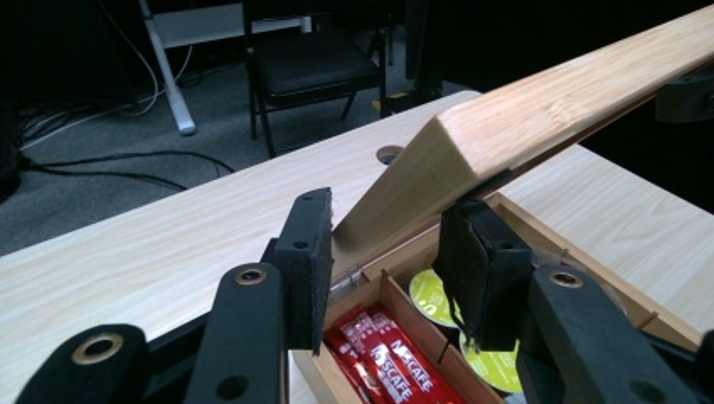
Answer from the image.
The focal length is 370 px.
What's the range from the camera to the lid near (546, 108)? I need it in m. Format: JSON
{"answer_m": 0.071}
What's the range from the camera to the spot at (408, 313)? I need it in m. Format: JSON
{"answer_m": 0.267}
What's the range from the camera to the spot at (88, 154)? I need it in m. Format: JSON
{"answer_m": 1.495}
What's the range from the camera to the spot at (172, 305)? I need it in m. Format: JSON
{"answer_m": 0.334}
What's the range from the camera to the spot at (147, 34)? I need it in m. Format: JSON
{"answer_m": 1.666}
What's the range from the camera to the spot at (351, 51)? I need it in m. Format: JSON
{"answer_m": 1.291}
